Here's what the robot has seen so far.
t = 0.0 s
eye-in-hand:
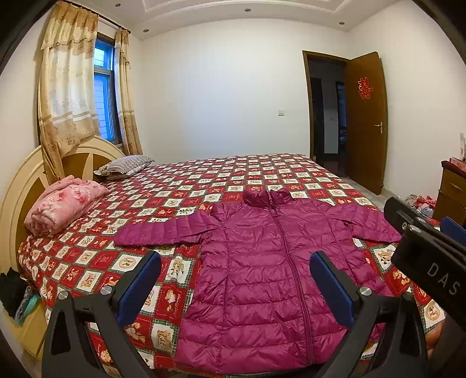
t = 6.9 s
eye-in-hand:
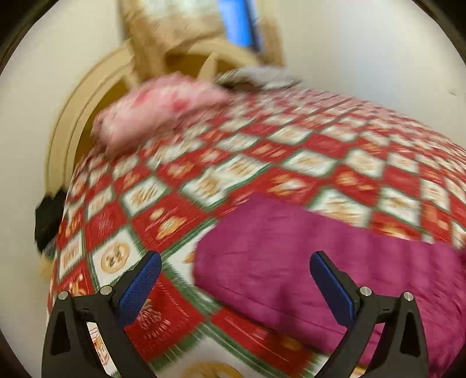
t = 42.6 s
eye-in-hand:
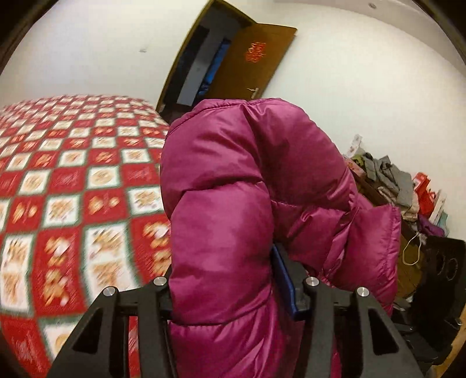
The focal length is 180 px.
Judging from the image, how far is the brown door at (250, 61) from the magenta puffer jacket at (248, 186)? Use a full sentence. The straight-line distance between the brown door at (250, 61) and the magenta puffer jacket at (248, 186) is 2.73 meters.
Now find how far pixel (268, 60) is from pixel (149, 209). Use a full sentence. The vector from pixel (149, 209) to pixel (268, 60) has a length of 2.46 meters.
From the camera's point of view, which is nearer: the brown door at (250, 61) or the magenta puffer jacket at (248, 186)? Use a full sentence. Measured from the camera, the closer of the brown door at (250, 61) and the magenta puffer jacket at (248, 186) is the magenta puffer jacket.
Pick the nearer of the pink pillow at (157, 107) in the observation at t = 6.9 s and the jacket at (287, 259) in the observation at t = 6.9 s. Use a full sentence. Of the jacket at (287, 259) in the observation at t = 6.9 s and the pink pillow at (157, 107) in the observation at t = 6.9 s, the one nearer the lens is the jacket.
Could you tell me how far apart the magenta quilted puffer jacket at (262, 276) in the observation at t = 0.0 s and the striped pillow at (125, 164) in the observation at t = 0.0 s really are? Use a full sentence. The real-world distance between the magenta quilted puffer jacket at (262, 276) in the observation at t = 0.0 s and the striped pillow at (125, 164) in the observation at t = 0.0 s is approximately 1.56 meters.
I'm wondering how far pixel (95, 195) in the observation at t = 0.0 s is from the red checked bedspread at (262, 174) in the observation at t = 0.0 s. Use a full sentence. Measured point to point, the red checked bedspread at (262, 174) in the observation at t = 0.0 s and pixel (95, 195) in the observation at t = 0.0 s are 1.08 meters apart.
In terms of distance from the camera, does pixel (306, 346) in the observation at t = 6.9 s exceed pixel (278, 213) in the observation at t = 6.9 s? No
